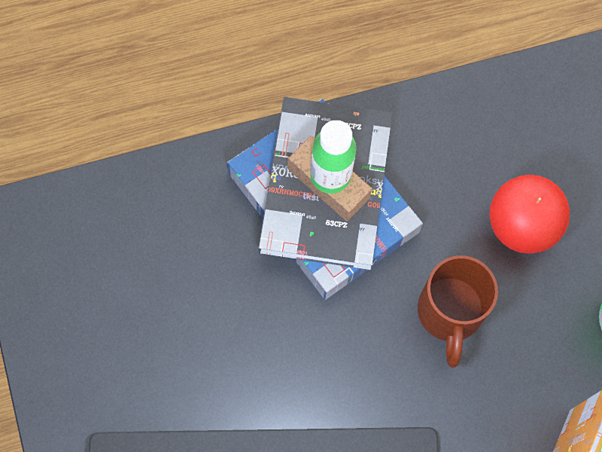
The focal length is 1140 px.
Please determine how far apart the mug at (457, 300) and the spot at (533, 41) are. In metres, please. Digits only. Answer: 1.25
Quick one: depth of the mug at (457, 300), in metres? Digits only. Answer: 1.22
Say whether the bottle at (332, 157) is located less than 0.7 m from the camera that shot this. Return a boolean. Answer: False
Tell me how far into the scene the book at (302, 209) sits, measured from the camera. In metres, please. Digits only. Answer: 1.20
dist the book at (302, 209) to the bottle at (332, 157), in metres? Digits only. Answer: 0.12
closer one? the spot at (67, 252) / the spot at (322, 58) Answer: spot at (67, 252)
